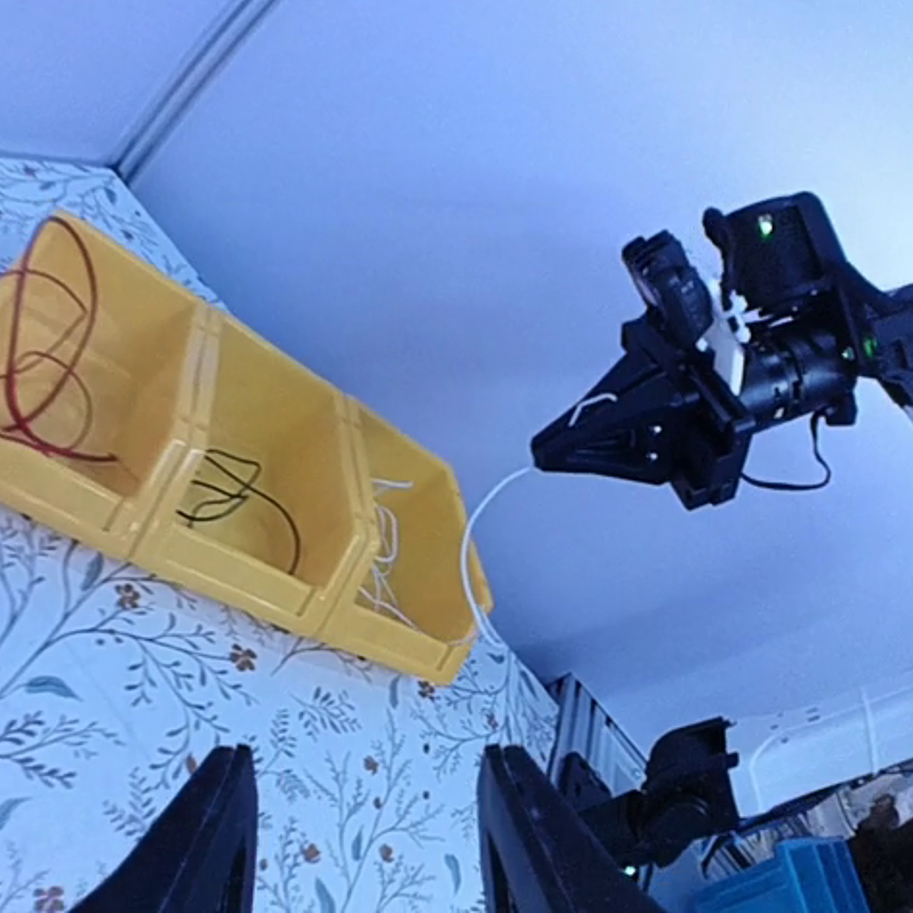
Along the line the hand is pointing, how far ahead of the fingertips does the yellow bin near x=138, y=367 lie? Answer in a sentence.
Along where the gripper points, the separation between its tips and the yellow bin near x=138, y=367 is 329 mm.
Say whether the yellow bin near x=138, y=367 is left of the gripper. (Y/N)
Y.
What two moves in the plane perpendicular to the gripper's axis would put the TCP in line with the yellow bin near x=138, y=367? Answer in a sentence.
The alignment correction needed for the yellow bin near x=138, y=367 in the tool frame is 151 mm left and 47 mm down.
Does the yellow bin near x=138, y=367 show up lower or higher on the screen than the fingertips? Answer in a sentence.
The yellow bin near x=138, y=367 is higher in the frame.
